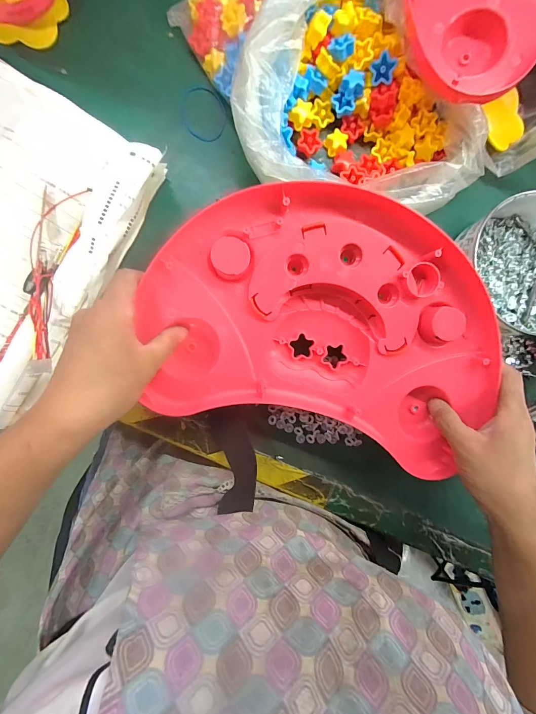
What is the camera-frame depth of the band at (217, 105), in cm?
33.6
